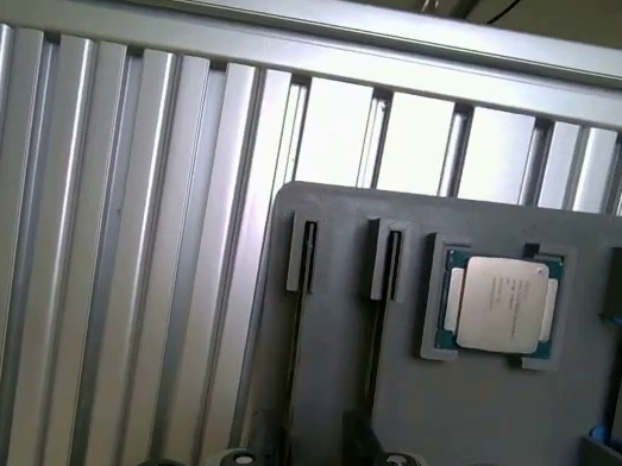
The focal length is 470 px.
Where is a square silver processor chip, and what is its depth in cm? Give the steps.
Pixel: (503, 288)
Opposite edges: (496, 351), (509, 258)
Span in pixels = √((509 - 496)² + (351 - 258)²) = 94 px
Physical span ≈ 4.2 cm
Distance from the camera = focal length · physical span / span in pixels = 470 · 4.2 / 94 = 21.0 cm
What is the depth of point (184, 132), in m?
0.23
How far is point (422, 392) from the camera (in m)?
0.23
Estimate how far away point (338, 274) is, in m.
0.22
